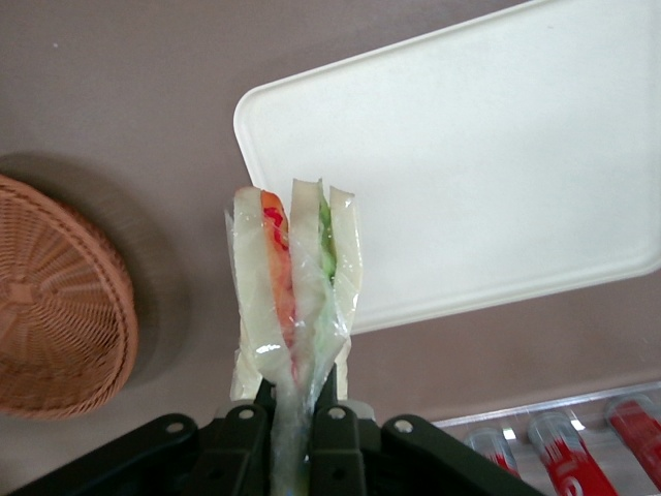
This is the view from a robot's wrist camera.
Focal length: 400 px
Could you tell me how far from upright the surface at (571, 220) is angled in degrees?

approx. 89 degrees

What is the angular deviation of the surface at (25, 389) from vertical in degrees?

approx. 37 degrees

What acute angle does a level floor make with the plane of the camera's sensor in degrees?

approx. 22 degrees

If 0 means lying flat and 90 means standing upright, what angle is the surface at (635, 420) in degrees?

approx. 89 degrees

